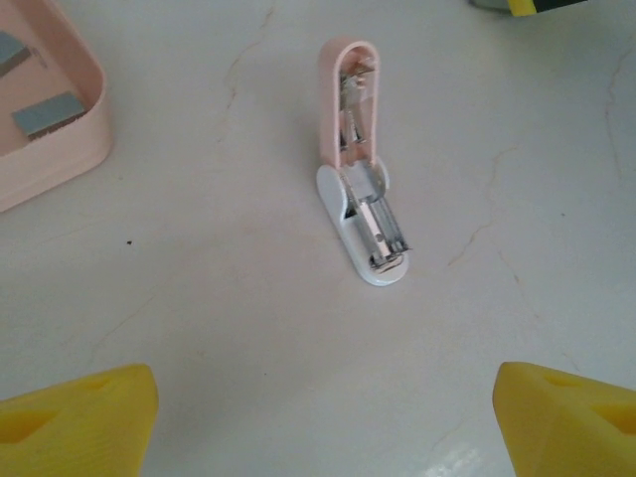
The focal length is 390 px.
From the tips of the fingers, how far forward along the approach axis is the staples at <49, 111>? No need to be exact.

111 mm

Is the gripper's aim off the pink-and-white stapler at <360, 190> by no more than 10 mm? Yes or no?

No

